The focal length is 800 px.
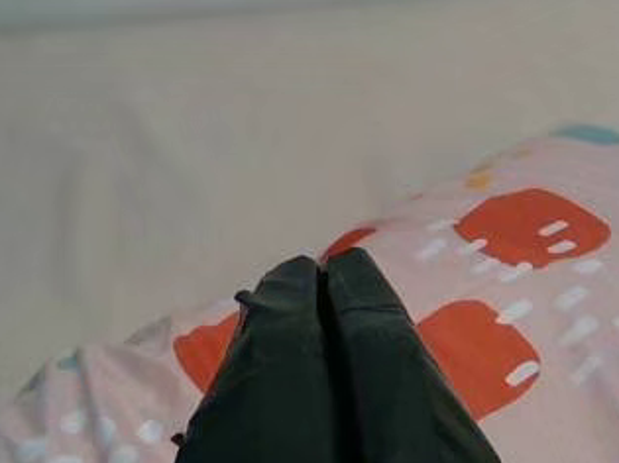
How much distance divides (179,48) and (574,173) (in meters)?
0.536

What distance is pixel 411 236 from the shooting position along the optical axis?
414 millimetres

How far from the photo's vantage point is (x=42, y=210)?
68.4cm

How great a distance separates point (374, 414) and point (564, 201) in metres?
0.377

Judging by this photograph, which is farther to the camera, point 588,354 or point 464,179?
point 464,179

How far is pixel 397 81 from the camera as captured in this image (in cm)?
80.5

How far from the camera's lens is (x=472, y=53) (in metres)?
0.839

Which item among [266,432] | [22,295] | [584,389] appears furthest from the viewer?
[22,295]

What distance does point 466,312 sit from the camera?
0.366 m

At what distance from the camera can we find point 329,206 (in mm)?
671

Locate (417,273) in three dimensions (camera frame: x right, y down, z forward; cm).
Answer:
(5.1, 2.0, 39.1)

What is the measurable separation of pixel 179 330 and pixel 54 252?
12.12 inches

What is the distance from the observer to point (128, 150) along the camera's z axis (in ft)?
2.431

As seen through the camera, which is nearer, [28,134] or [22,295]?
[22,295]

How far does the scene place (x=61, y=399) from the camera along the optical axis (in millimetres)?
345

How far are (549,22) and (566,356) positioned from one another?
2.027 ft

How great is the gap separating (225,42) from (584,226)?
557mm

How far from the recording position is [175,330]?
37.9 cm

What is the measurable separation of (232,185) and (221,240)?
0.071 metres

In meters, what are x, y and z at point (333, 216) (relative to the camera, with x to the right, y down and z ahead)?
(0.018, -0.012, 0.662)

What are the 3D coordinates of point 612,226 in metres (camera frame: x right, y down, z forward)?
(0.148, -0.003, 0.410)

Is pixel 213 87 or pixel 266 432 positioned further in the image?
pixel 213 87

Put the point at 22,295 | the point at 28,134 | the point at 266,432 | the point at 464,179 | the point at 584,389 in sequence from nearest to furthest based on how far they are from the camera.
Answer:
the point at 266,432, the point at 584,389, the point at 464,179, the point at 22,295, the point at 28,134
